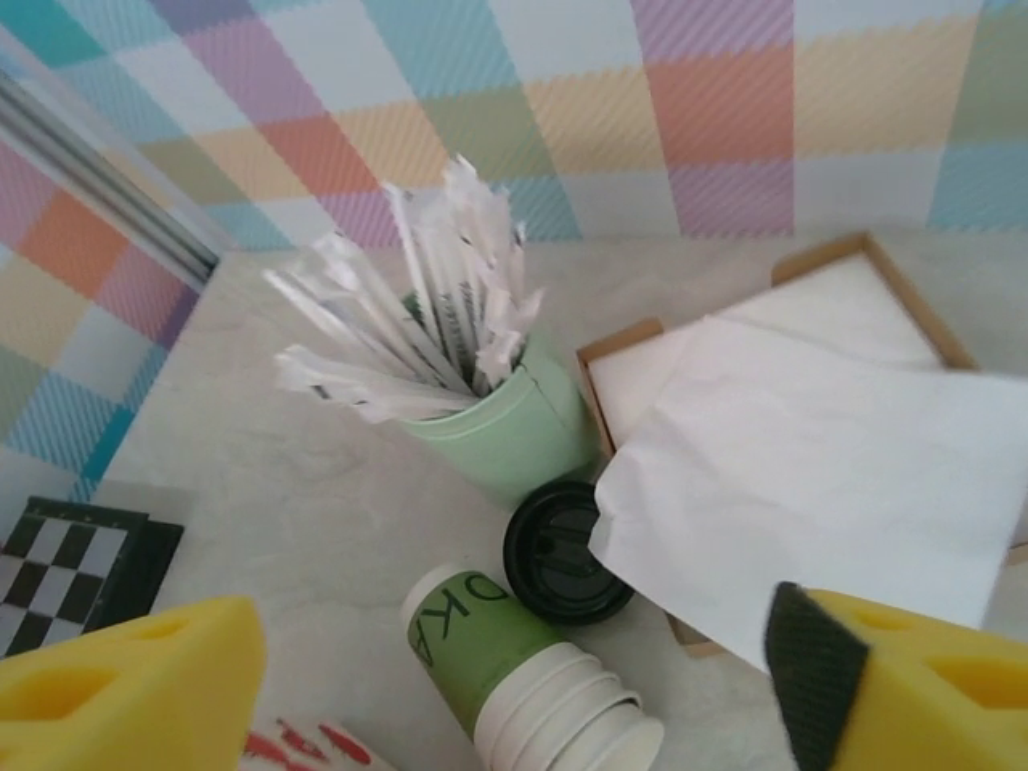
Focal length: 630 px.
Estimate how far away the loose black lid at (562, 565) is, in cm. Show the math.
True size ~ 9.0 cm
Edge pixels: (534, 491), (585, 626)
Size in pixels = sqrt((585 - 534)**2 + (626 - 491)**2) = 144 px
Depth = focal length * true size / size in pixels = 630 * 9.0 / 144 = 39.4 cm
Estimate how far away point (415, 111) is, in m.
0.491
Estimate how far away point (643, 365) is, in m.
0.444
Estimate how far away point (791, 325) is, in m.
0.417
